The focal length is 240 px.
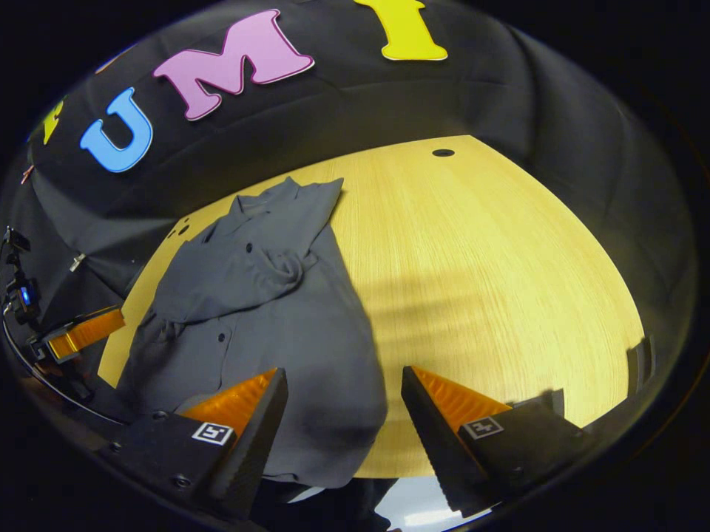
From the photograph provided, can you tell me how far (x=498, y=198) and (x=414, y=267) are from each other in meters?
0.208

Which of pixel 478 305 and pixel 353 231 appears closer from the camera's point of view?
pixel 478 305

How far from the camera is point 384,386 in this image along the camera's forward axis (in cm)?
18.6

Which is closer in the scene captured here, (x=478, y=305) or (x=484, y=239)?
(x=478, y=305)

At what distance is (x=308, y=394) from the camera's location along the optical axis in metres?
0.193

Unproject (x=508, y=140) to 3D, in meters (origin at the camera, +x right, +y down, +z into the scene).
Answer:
(0.468, -0.424, 0.500)

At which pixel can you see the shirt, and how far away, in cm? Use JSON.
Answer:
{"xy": [275, 310], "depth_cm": 28.4}

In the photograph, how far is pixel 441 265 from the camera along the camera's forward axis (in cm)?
26.4

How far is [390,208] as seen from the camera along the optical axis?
0.374 m

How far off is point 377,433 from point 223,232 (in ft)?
1.849

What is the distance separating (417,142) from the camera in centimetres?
57.2

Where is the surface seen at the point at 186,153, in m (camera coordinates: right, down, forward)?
(-0.481, -0.385, 0.488)

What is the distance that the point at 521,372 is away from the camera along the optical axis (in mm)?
152

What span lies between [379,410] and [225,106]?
2.374 feet

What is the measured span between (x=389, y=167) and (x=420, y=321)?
0.419 meters

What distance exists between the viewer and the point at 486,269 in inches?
9.46

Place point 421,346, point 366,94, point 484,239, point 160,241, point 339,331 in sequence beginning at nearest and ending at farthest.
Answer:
point 421,346
point 339,331
point 484,239
point 366,94
point 160,241

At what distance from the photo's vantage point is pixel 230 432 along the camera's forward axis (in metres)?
0.057
